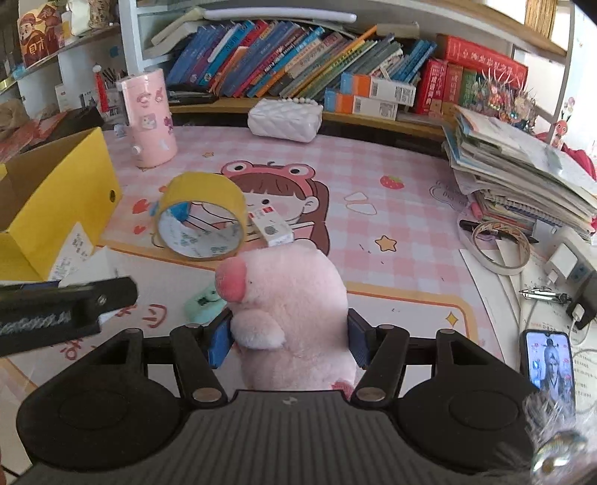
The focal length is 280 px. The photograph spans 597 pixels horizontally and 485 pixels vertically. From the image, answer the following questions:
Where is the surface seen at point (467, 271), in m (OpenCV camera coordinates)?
(0.204, 0.027, 0.271)

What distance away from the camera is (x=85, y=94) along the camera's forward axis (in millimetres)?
667

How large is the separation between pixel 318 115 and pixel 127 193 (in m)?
0.348

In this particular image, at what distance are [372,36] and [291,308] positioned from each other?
1.906ft

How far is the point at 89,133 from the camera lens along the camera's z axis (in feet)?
0.934

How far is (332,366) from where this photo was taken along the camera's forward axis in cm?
10.8

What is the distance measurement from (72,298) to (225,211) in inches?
9.90

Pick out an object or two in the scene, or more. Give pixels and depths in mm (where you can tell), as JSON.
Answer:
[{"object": "pink pig plush", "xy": [294, 309], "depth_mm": 112}, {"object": "white quilted pouch", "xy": [285, 117], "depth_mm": 441}, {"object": "pink cylinder", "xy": [150, 119], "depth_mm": 373}, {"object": "yellow tape roll", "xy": [201, 223], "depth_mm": 323}, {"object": "small white box", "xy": [270, 225], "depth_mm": 297}, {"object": "phone", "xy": [550, 364]}]

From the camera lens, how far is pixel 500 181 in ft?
0.957

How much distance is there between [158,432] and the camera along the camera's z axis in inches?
1.63

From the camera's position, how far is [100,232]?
12.05 inches

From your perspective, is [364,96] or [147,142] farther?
[364,96]

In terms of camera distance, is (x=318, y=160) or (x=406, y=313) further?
(x=318, y=160)

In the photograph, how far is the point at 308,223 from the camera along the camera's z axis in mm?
324

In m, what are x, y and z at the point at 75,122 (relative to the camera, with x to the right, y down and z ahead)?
(-0.613, -0.359, 0.561)

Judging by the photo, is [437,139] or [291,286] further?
[437,139]

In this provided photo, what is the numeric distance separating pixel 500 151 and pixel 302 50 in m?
0.430

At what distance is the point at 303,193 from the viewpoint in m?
0.366
